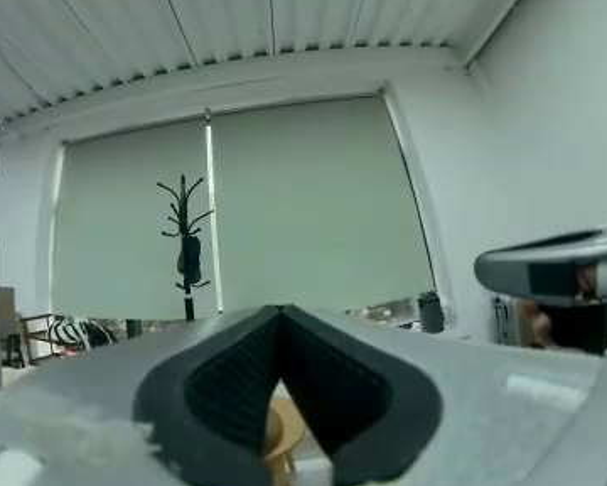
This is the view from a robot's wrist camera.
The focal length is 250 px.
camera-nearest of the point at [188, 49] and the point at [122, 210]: The point at [188, 49].
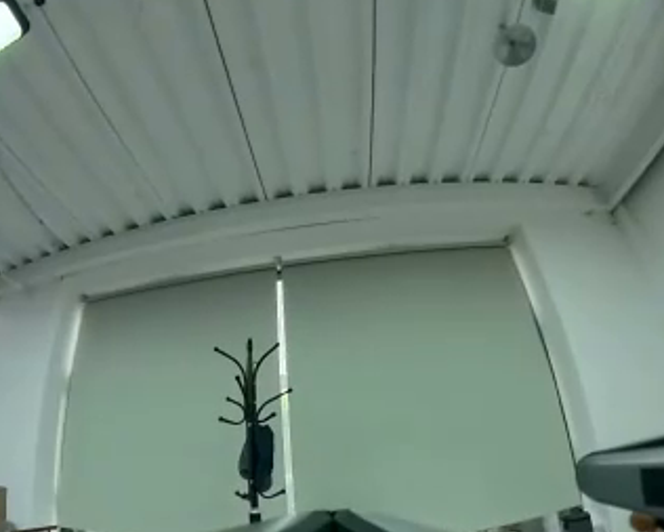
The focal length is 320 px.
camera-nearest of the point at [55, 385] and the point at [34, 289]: The point at [55, 385].
